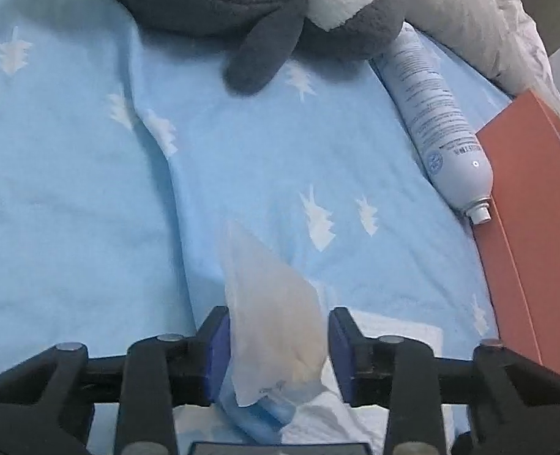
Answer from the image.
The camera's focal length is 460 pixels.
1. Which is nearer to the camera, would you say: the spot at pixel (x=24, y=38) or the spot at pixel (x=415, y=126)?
spot at pixel (x=24, y=38)
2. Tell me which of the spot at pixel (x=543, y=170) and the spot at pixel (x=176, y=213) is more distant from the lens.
spot at pixel (x=543, y=170)
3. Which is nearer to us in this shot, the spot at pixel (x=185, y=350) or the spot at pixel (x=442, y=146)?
spot at pixel (x=185, y=350)
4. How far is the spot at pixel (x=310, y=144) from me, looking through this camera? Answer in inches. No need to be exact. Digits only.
13
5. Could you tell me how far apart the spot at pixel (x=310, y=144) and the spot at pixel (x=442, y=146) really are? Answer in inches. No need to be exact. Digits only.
6
